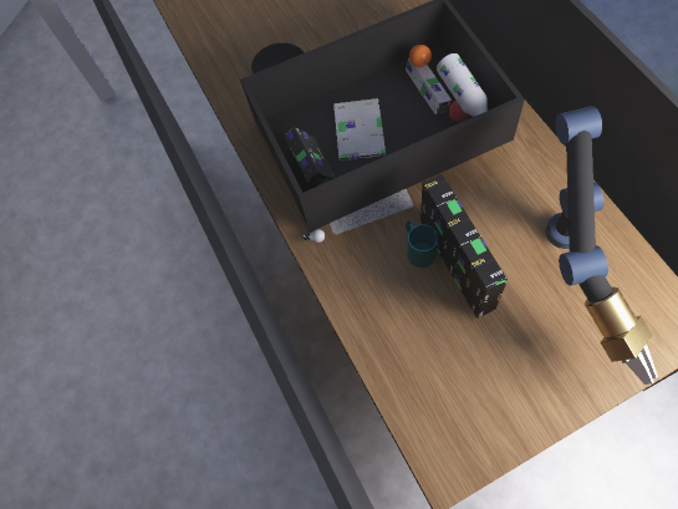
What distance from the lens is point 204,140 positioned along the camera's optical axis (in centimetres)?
275.2

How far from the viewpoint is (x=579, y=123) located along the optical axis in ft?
4.002

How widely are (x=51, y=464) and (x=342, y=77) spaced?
1713mm

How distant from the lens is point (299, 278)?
2.426 meters

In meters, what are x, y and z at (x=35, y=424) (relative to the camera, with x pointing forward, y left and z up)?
(2.287, 1.124, -0.631)

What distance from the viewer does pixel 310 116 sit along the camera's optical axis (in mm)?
1700

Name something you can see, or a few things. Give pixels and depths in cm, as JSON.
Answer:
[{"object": "mug", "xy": [422, 242], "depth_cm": 150.4}, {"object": "book", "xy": [358, 130], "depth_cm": 165.1}, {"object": "box", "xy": [429, 87], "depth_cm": 163.7}, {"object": "bottle", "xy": [462, 85], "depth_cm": 153.2}]

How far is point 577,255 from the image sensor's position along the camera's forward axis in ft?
3.860

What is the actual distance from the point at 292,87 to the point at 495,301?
797mm

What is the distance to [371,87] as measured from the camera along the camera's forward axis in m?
1.722

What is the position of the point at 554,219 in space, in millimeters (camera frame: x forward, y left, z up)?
(1462, -526, 85)

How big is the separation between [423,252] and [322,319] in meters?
1.016

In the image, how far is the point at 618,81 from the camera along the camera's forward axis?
4.772 feet

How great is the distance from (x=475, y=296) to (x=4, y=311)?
2023mm

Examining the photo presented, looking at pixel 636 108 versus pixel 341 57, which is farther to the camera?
pixel 341 57

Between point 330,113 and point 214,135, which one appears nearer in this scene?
point 330,113

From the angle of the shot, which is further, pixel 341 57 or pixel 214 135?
pixel 214 135

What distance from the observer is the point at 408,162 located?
146.9cm
